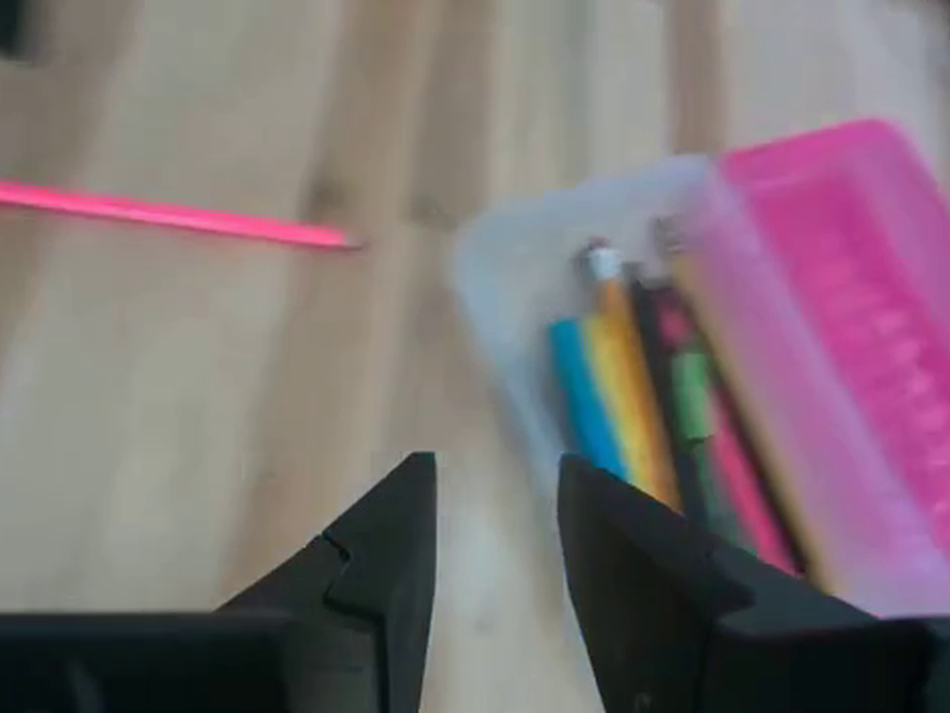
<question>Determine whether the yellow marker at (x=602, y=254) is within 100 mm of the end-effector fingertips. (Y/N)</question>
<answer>N</answer>
